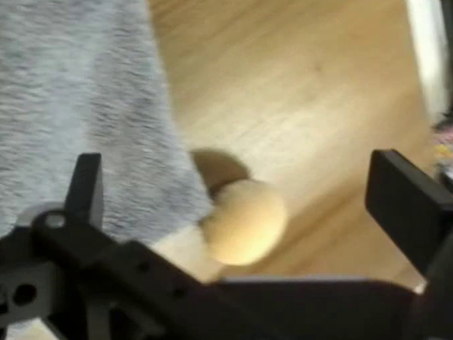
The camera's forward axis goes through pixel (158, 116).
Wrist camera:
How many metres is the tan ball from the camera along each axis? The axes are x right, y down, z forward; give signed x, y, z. (0.049, 0.062, 0.273)
